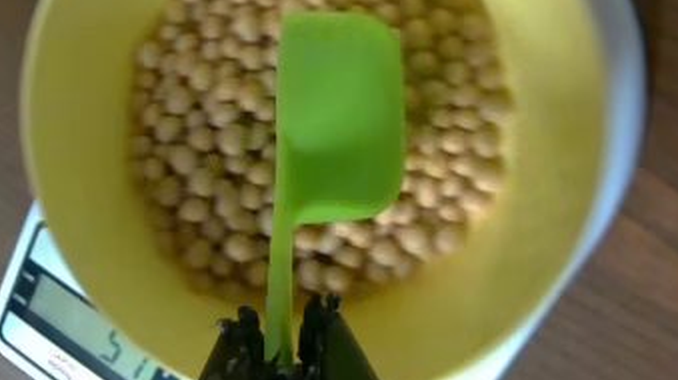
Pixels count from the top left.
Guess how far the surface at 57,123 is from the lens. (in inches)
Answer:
Around 5.7 in
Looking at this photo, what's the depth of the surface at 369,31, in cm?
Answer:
Around 12.2 cm
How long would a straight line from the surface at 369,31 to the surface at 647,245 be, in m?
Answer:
Around 0.124 m
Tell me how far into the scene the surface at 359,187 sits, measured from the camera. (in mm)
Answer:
Around 120 mm
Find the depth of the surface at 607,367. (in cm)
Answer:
Around 21.0 cm
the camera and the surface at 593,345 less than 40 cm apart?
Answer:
Yes
